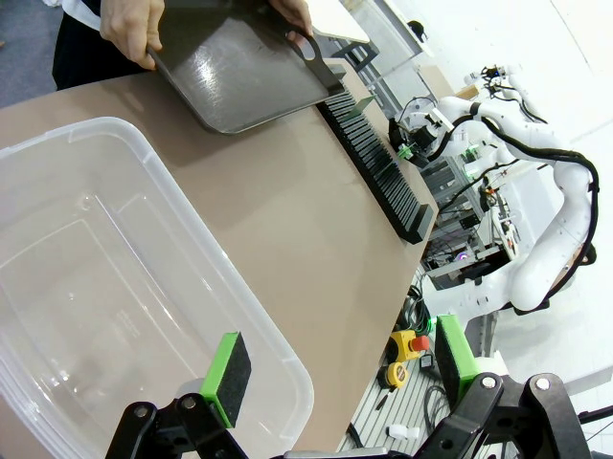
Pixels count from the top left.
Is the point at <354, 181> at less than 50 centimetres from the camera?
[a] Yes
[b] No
b
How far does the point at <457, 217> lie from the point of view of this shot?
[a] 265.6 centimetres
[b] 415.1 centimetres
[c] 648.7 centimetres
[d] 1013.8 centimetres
a
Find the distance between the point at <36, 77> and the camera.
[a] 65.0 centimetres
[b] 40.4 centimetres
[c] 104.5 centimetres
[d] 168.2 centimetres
c
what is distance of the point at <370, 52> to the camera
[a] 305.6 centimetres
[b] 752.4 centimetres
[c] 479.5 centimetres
a
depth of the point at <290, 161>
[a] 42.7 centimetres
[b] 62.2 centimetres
b
